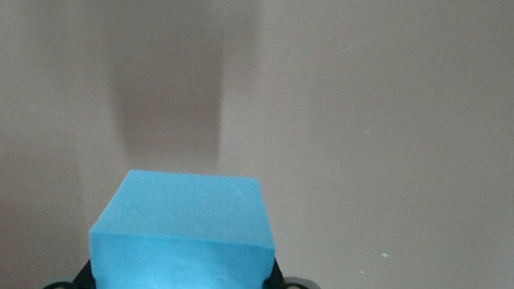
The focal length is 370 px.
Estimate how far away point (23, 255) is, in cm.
27.1
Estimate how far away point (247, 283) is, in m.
0.12
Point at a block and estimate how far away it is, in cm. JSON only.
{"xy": [183, 246], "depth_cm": 11.5}
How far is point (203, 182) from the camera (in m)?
0.16
